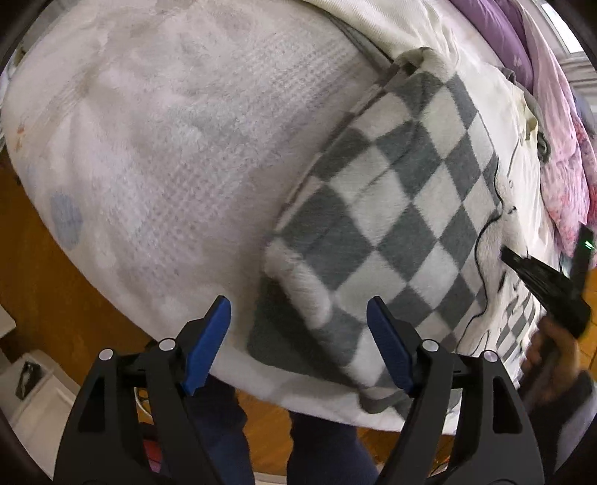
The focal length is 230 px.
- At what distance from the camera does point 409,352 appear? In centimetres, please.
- 7.3 centimetres or so.
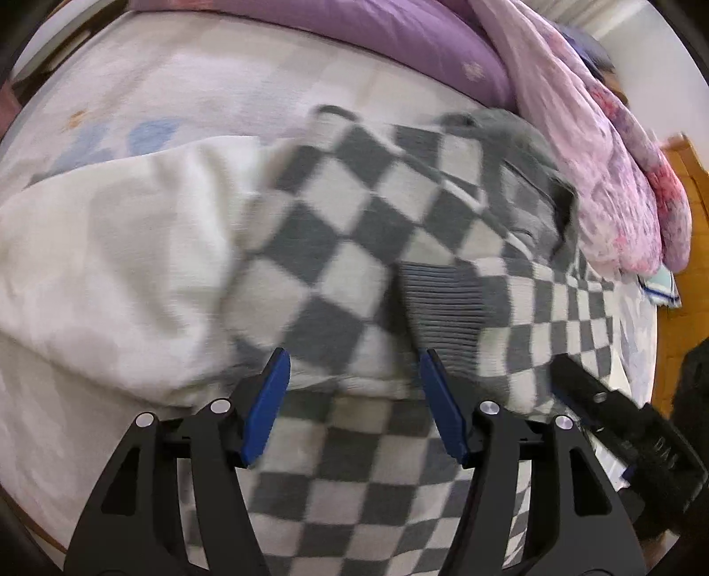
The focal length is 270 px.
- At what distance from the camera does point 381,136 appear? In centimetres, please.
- 21.7 centimetres or so.
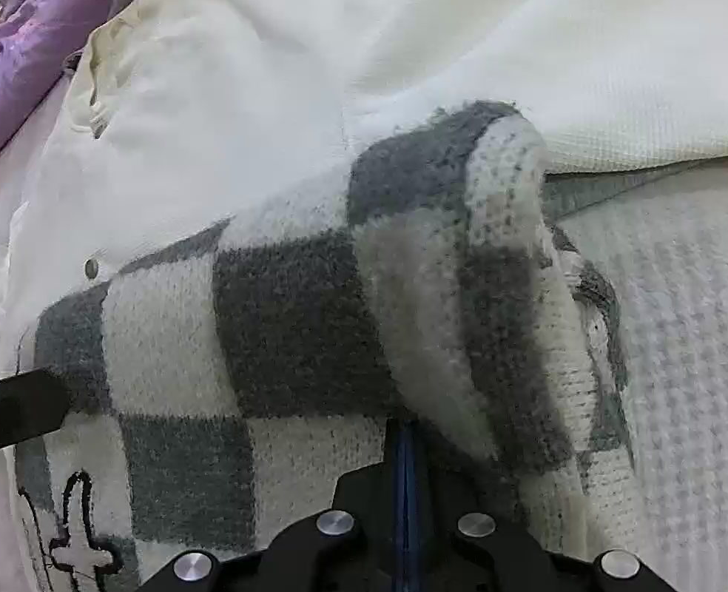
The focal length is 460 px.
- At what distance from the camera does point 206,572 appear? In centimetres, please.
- 6.5 centimetres or so.
